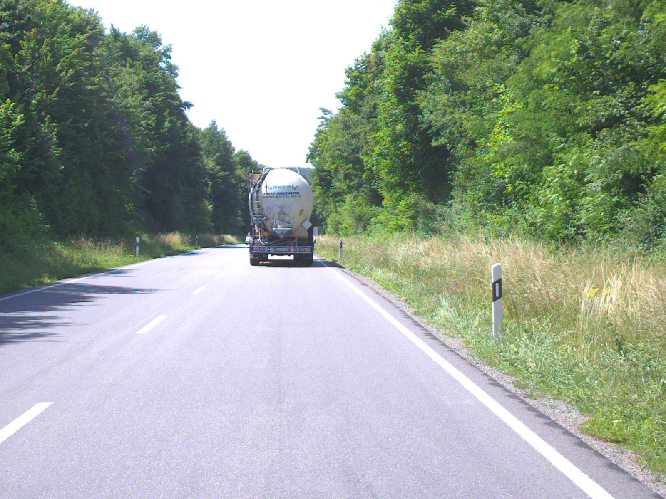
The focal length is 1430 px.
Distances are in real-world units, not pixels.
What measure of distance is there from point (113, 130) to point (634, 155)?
179ft

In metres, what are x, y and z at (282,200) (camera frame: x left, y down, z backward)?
(1.93, -1.83, -53.82)

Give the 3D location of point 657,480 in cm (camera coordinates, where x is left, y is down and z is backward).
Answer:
(-204, 144, -900)

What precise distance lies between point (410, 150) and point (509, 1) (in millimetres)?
18939

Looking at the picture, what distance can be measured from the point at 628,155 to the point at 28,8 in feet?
169

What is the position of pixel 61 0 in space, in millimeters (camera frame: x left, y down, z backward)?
(14534, -13257, -76072)

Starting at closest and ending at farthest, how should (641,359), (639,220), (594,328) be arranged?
(641,359)
(594,328)
(639,220)

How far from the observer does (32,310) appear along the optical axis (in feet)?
83.3

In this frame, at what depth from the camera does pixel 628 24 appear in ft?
99.1

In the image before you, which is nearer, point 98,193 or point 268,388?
point 268,388

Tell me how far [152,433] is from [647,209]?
18.4 meters

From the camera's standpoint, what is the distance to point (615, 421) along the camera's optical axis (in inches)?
447

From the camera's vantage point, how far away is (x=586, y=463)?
9.30 meters

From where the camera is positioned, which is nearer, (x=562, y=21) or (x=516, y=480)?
(x=516, y=480)

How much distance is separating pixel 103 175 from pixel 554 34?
150 feet

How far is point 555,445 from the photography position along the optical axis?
999 cm

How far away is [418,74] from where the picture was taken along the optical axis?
201 ft

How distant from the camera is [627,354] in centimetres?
1514

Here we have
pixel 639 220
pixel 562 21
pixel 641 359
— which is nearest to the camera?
pixel 641 359

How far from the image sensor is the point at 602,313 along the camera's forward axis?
16209 millimetres

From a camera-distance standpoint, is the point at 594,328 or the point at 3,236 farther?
the point at 3,236

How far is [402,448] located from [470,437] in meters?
0.90

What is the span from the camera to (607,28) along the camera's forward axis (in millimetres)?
30222
